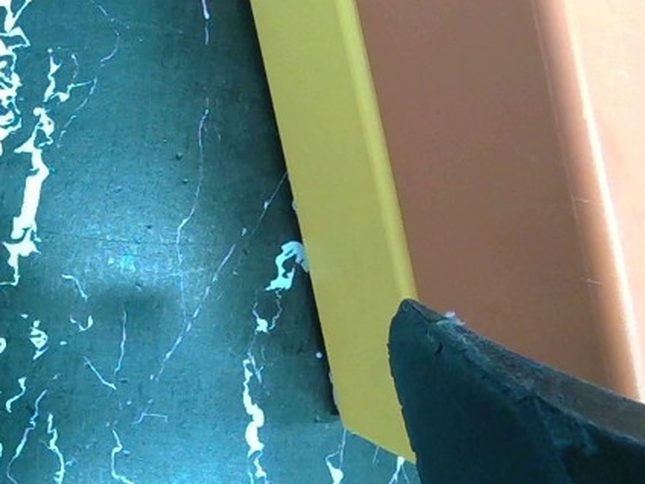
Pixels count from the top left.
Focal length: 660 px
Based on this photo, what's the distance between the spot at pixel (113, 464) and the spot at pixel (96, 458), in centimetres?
0.7 centimeters
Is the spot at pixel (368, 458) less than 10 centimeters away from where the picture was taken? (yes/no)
no
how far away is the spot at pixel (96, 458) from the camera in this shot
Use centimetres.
23.8 centimeters
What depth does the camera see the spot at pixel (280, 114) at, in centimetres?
26.2 centimeters
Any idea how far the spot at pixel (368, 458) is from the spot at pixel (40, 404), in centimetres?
13.9 centimeters
